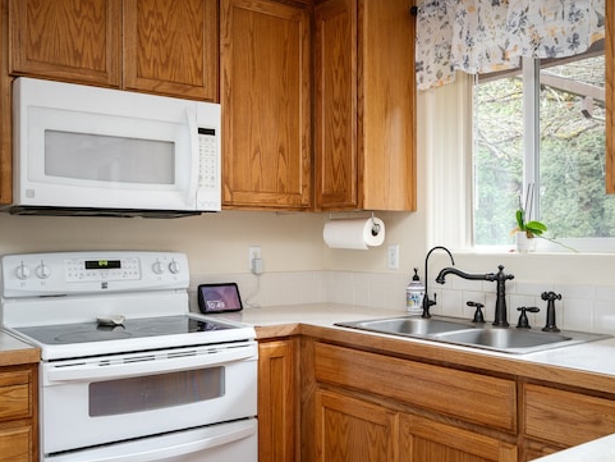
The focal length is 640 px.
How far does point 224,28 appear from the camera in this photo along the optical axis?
2.73 metres

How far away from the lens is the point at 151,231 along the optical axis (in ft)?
9.26

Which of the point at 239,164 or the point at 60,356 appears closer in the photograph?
the point at 60,356

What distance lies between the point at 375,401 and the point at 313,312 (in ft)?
2.33

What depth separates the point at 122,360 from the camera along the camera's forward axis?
2.05 metres

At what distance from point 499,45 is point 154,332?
5.62ft

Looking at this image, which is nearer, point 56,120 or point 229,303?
point 56,120

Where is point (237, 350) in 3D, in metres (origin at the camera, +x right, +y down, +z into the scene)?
(-0.25, 0.43, 2.30)

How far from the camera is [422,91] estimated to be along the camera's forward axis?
115 inches

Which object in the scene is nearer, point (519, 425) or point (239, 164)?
point (519, 425)

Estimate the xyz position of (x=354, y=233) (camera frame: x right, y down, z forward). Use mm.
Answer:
(213, 12, 2897)

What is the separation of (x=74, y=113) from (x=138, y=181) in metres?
0.33

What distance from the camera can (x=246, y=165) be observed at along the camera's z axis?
282 cm

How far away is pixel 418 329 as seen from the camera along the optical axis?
2648 mm

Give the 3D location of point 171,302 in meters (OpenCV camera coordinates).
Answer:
(-0.59, 0.31, 2.76)

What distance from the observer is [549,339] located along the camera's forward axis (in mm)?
2175

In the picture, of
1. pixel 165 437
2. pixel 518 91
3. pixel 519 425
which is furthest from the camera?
pixel 518 91

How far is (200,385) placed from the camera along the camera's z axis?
2237 millimetres

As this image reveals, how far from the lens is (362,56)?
2764 mm

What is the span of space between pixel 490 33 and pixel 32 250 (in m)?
2.00

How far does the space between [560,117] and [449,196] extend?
22.9 inches

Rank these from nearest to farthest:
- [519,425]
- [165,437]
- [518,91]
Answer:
1. [519,425]
2. [165,437]
3. [518,91]

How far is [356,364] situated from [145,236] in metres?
1.12
